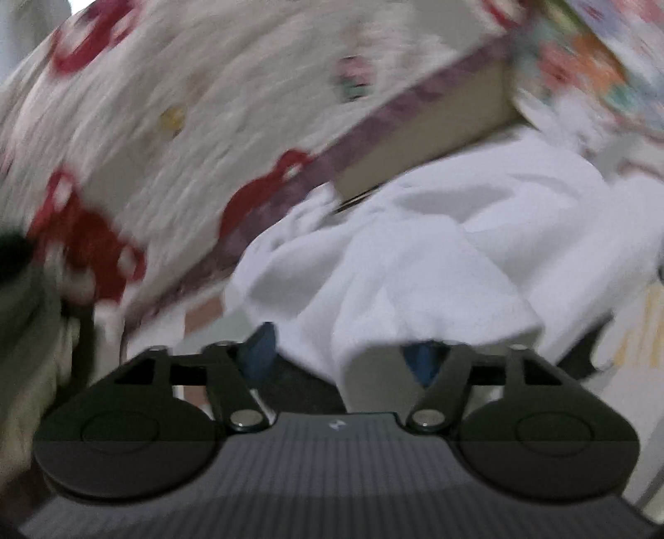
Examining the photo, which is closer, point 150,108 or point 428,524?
point 428,524

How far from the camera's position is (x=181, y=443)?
0.163 feet

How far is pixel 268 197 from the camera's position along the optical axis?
19.17 inches

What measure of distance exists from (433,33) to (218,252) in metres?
0.526

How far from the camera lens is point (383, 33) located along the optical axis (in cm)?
38.5

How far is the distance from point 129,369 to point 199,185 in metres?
0.441

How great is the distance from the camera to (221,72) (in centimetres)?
38.2

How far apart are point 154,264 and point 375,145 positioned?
440mm

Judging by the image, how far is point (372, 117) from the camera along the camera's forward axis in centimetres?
44.8

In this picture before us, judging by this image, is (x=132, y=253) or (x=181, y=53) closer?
(x=181, y=53)

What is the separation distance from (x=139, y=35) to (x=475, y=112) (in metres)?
0.588

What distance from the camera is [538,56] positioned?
1.287 feet

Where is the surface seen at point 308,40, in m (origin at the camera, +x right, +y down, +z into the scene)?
(-0.037, -0.341, 0.381)

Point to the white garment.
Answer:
(415, 270)

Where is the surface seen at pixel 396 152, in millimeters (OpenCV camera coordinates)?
(105, -186, 482)

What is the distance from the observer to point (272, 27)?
36.2 centimetres

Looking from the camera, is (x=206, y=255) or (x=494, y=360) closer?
(x=494, y=360)

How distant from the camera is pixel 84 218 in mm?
431
